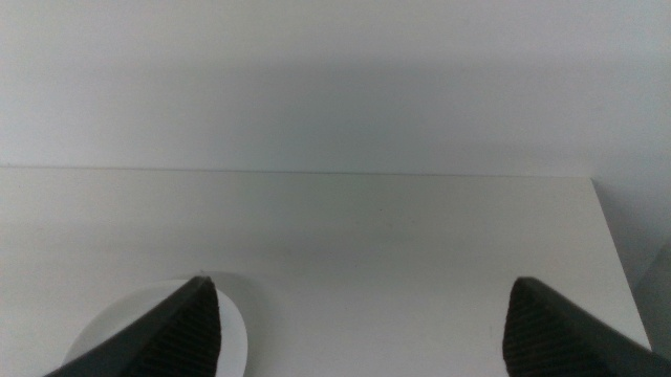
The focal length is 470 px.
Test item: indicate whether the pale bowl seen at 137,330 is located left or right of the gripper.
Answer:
left
